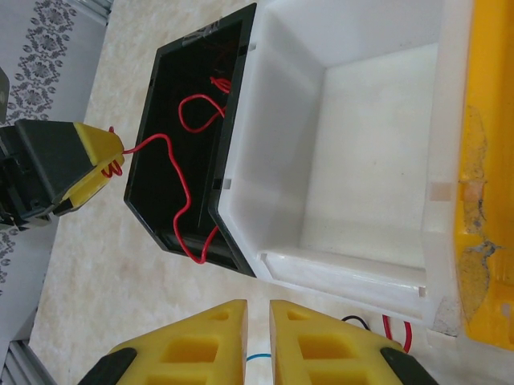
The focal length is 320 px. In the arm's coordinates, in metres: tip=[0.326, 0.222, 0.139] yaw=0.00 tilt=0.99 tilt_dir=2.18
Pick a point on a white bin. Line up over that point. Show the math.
White bin: at (336, 208)
Where the gripper would land: (377, 305)
Offset right in the picture: about -0.034 m
Offset up in the picture: about 0.064 m
Picture right, in the arm's axes = (cos(yaw), sin(yaw)) = (cos(0.00), sin(0.00)) = (1.000, 0.000)
Picture up, in the arm's axes = (-sin(yaw), cos(yaw)) = (0.000, 1.000)
Move = offset right * picture right + offset up * picture up = -0.034 * (1.000, 0.000) + 0.064 * (0.000, 1.000) = (-0.034, 0.064) m
Target = tip + move = (0.326, 0.222) + (-0.034, 0.064) = (0.292, 0.286) m
Distance to move = sqrt((-0.034)^2 + 0.064^2) = 0.072 m
Already lined up (within 0.02 m)? 0.072 >= 0.02, so no
